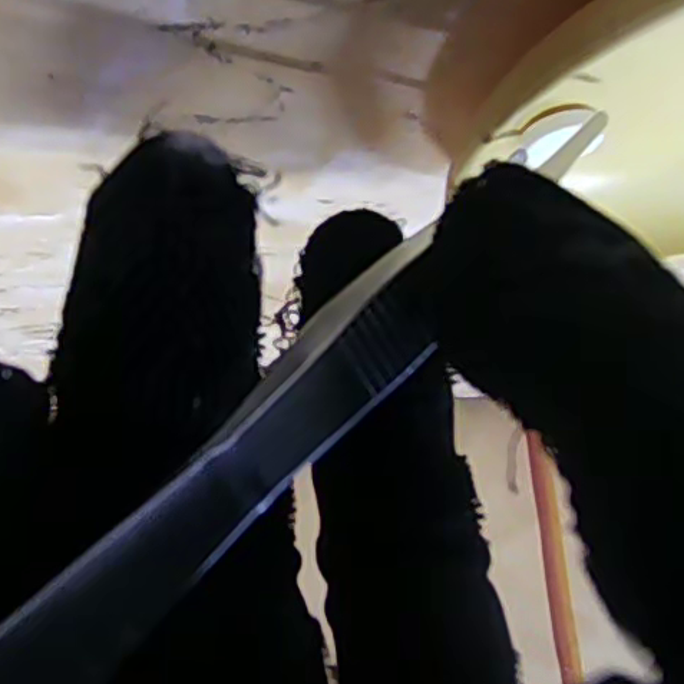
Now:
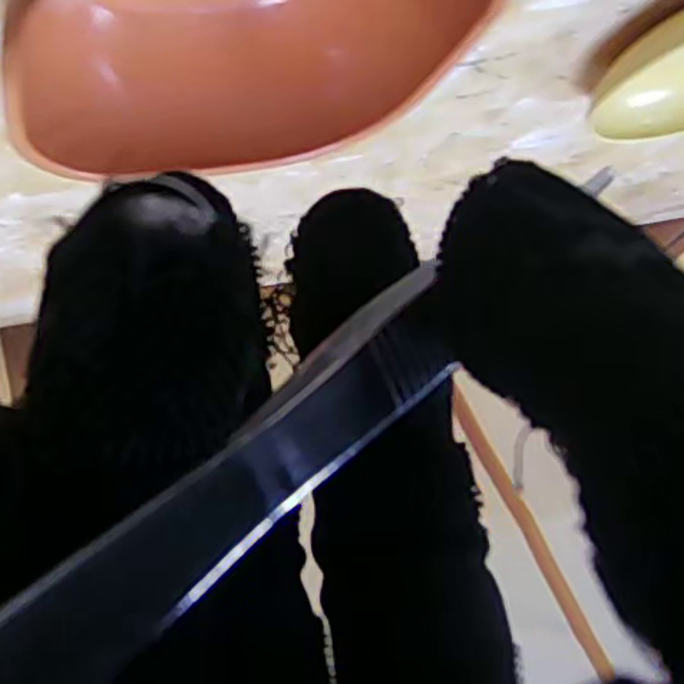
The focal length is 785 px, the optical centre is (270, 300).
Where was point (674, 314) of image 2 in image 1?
on the gripper
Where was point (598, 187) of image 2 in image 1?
hidden
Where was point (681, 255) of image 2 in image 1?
hidden
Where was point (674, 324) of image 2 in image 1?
on the gripper
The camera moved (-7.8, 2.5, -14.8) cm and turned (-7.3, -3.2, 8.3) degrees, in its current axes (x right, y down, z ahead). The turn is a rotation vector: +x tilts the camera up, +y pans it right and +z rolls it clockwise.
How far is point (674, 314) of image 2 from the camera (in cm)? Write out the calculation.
In image 1: it moves with the camera, so can't triangulate
Depth by eye ≈ 6.9 cm
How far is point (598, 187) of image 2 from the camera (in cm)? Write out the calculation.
In image 1: hidden, so can't triangulate
Depth by eye ≈ 43.6 cm
